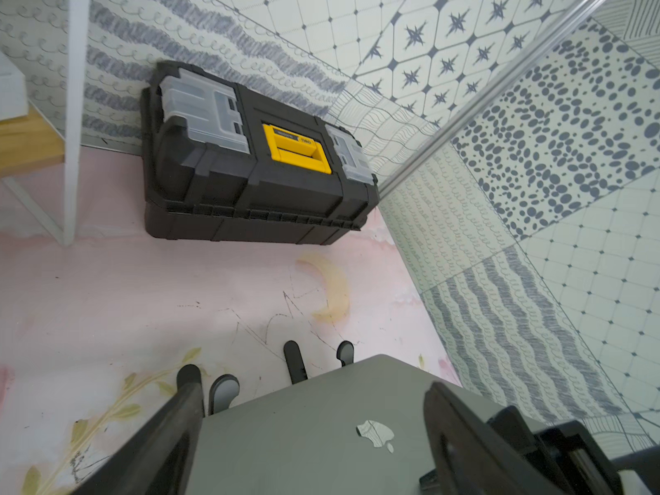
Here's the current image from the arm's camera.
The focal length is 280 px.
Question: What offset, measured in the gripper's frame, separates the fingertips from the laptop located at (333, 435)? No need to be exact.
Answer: Move 17 mm right, 159 mm down and 80 mm forward.

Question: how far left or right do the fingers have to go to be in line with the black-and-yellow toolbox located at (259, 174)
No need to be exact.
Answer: Just about 75 mm left.

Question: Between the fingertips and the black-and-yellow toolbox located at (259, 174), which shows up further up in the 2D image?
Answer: The black-and-yellow toolbox located at (259, 174) is further up in the 2D image.

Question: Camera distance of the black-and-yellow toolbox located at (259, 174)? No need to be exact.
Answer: Somewhere near 387 mm.

